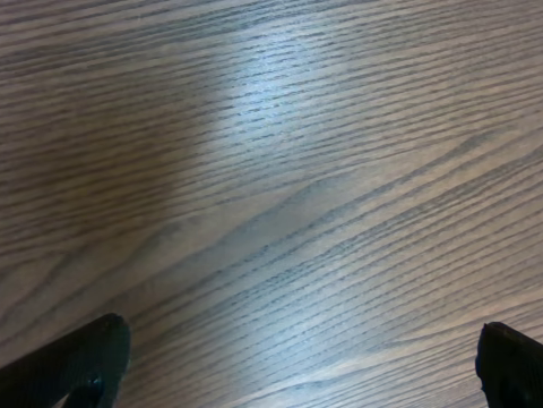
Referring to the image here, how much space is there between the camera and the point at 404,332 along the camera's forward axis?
0.773 feet

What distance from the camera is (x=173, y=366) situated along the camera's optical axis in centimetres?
21.6

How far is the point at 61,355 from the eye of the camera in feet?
0.244

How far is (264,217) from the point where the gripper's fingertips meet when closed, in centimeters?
11.1

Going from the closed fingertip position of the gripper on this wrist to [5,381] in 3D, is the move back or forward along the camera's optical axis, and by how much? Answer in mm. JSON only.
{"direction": "back", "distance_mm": 31}

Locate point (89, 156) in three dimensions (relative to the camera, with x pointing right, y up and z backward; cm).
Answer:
(-8.5, 2.2, -18.2)

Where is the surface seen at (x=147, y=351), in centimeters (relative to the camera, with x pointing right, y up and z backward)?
(-6.9, -8.3, -21.2)

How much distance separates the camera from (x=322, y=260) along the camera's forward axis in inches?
8.40

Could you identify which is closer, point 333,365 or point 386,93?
point 386,93

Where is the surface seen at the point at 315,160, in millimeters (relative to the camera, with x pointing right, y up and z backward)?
(24, 24, -198)

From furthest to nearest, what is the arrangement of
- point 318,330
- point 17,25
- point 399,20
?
point 318,330
point 399,20
point 17,25

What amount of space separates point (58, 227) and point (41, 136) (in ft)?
0.143

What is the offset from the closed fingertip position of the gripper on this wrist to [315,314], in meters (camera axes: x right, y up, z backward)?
(0.019, -0.033, -0.127)

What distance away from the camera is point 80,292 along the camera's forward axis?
0.198 meters

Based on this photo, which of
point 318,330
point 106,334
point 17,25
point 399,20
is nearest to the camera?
point 106,334

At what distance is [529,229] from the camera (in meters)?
0.230

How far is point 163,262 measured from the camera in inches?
7.88

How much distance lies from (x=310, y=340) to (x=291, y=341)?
1.2 cm

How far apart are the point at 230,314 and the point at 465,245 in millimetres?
153

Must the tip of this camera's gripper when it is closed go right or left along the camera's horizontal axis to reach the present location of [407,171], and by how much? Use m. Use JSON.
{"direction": "right", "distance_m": 0.071}

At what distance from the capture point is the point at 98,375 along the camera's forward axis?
0.282ft

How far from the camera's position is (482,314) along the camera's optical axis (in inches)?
9.53

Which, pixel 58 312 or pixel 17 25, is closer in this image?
pixel 17 25

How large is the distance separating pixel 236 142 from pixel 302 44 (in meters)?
0.058

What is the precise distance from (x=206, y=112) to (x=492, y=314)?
23.1 centimetres

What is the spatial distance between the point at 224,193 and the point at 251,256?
3.9 centimetres
